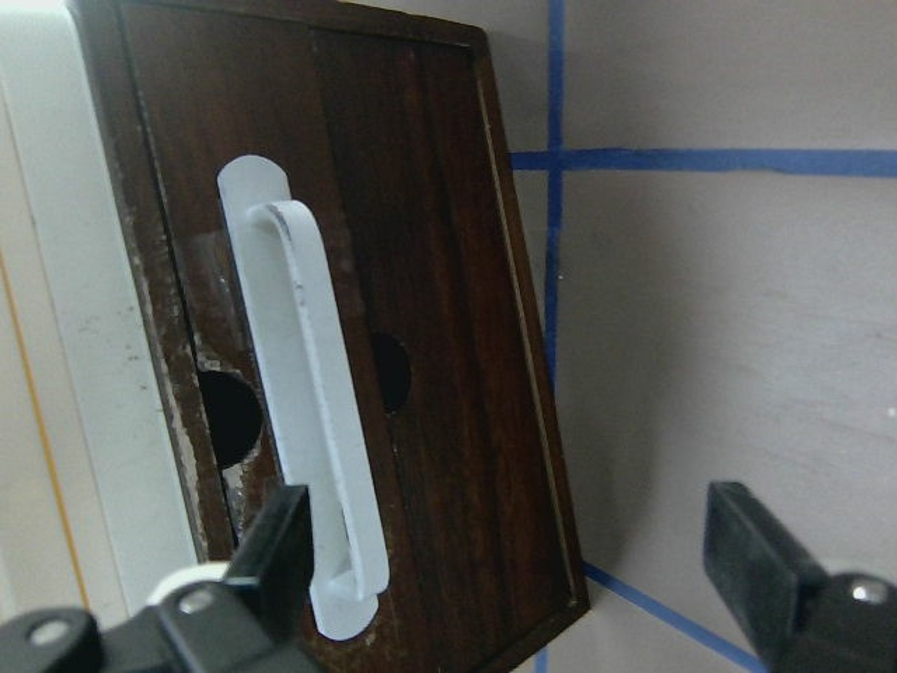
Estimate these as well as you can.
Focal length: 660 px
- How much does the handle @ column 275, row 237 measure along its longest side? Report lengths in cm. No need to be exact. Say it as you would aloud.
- twenty-one centimetres
